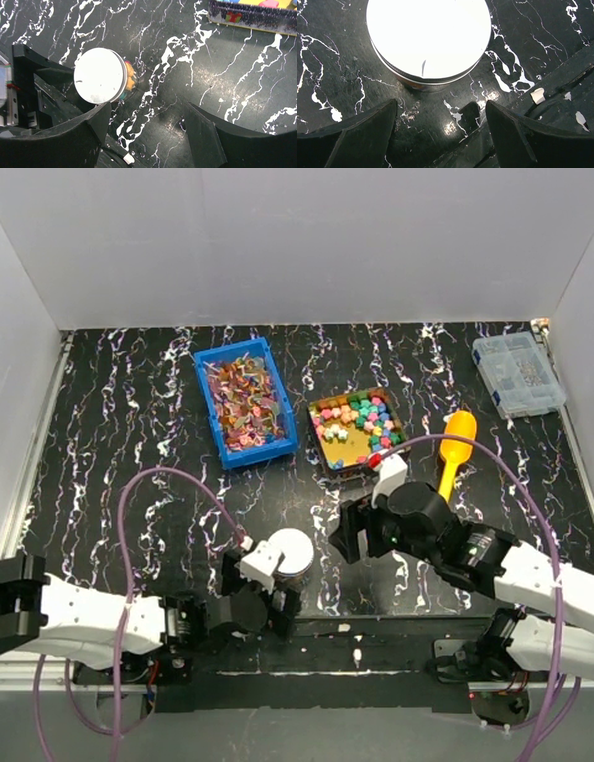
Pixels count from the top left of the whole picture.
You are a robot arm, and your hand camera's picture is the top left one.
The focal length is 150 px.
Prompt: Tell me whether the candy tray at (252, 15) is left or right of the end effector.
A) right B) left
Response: A

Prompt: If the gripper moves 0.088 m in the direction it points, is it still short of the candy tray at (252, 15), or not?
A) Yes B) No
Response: A

